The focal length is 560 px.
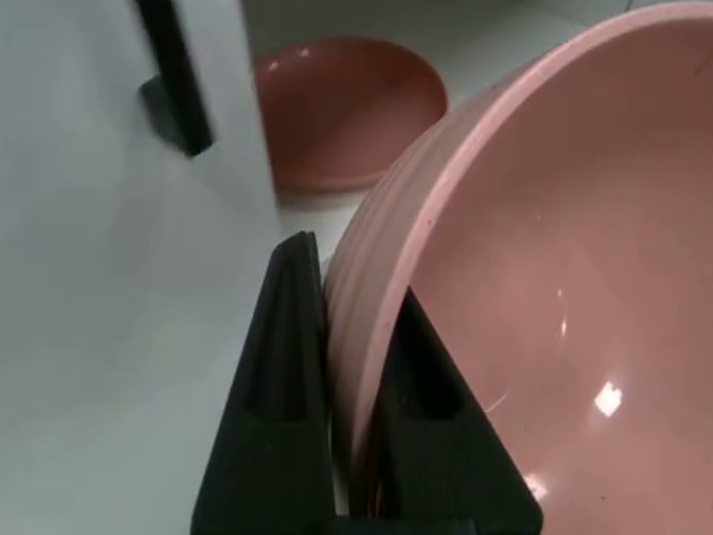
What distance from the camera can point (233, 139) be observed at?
0.210 meters

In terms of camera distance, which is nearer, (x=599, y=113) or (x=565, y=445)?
(x=599, y=113)

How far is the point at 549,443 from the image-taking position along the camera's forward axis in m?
0.185

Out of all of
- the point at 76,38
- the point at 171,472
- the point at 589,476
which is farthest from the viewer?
the point at 171,472

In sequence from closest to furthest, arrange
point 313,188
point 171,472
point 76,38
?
point 76,38 < point 171,472 < point 313,188

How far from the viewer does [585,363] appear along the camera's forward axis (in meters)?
0.190

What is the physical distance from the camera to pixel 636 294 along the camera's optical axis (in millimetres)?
185

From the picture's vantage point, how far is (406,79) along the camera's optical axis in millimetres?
468

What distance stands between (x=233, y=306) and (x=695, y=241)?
0.624ft

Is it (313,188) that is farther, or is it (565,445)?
(313,188)

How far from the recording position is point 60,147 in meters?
0.157

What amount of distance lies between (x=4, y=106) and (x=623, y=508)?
0.688 ft

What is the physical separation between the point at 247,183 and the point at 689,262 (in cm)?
15.7

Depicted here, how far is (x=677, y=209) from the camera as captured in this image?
0.171m

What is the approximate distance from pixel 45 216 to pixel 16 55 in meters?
0.050

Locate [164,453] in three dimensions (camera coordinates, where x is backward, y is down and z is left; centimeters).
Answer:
(-30.6, 10.6, 10.9)

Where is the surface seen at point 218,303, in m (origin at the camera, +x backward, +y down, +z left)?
(-0.262, 0.017, 0.066)

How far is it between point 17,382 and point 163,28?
135 millimetres

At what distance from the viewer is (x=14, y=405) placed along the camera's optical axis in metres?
0.197

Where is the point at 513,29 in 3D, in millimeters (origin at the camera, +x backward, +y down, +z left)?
(-561, -225, -147)

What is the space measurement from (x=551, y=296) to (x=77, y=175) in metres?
0.153

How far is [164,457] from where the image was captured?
0.307m
